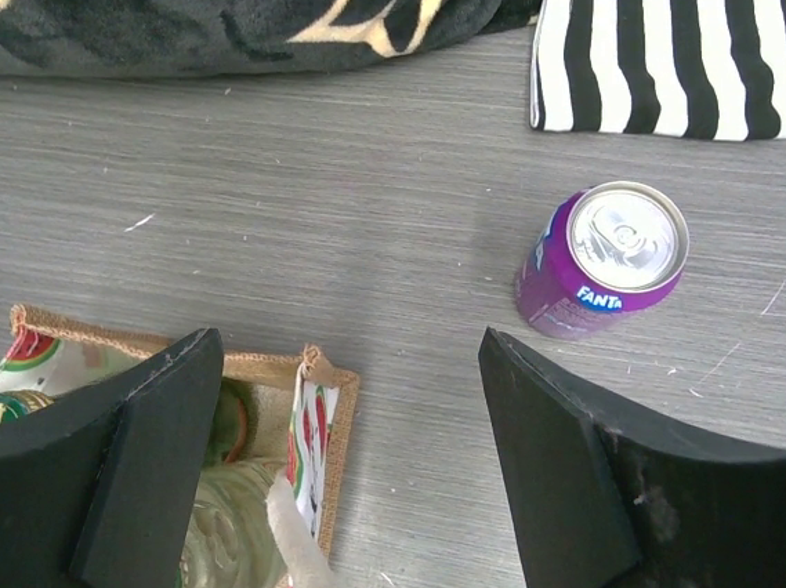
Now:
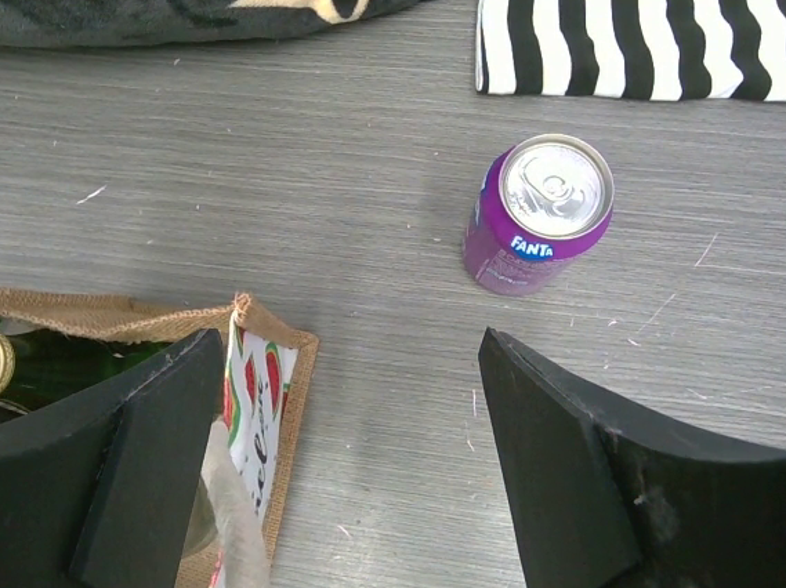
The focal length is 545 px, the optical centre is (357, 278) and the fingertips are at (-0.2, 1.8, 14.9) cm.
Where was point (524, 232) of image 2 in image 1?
[592, 283]
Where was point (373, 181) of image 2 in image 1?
[423, 216]
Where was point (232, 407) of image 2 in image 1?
[296, 463]
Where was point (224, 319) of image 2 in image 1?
[291, 370]
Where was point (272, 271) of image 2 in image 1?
[319, 305]
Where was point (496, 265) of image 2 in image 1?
[556, 312]
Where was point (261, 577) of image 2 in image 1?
out of view
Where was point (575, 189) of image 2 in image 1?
[647, 240]
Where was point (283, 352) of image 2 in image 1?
[327, 393]
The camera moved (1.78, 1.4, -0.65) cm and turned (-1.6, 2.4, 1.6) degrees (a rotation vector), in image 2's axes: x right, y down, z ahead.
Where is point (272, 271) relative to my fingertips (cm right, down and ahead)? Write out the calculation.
In image 1: (319, 305)
Lens distortion: small
Without the rotation = (319, 305) rotated by (1.6, -2.4, -1.6) degrees = (297, 291)
Shift in x = 297 - 272 = 25 px
Pixels from centre = 297 - 357 = -60 px
Depth = (focal length × move right - pixels from centre × move ahead) / shift = (545 × 1.78 - (-60) × (-0.65)) / 25 = (970.1 - 39) / 25 = 931.1 / 25 = 37.2 cm
Right of the camera = (x - centre x) × depth / focal length = (272 - 357) × 37.2 / 545 = -5.8 cm
Down from the camera = (y - centre y) × depth / focal length = (271 - 278) × 37.2 / 545 = -0.5 cm
From the fingertips = (right, down, depth) - fingertips = (-5.8, -0.5, 37.2) - (-0.2, 1.8, 14.9) = (-5.6, -2.3, 22.3) cm
Would the fingertips close on that exact spot? no
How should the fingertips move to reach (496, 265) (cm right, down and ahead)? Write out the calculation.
In image 1: (556, 312)
Lens distortion: small
Without the rotation = (556, 312) rotated by (1.6, -2.4, -1.6) degrees = (531, 291)
Shift in x = 531 - 496 = 35 px
Pixels from centre = 531 - 357 = 174 px
Depth = (focal length × move right - pixels from centre × move ahead) / shift = (545 × 1.78 - 174 × (-0.65)) / 35 = (970.1 - (-113.1)) / 35 = 1083.2 / 35 = 30.9 cm
Right of the camera = (x - centre x) × depth / focal length = (496 - 357) × 30.9 / 545 = 7.9 cm
Down from the camera = (y - centre y) × depth / focal length = (265 - 278) × 30.9 / 545 = -0.7 cm
From the fingertips = (right, down, depth) - fingertips = (7.9, -0.7, 30.9) - (-0.2, 1.8, 14.9) = (8.1, -2.5, 16.0) cm
Would the fingertips close on that exact spot? no
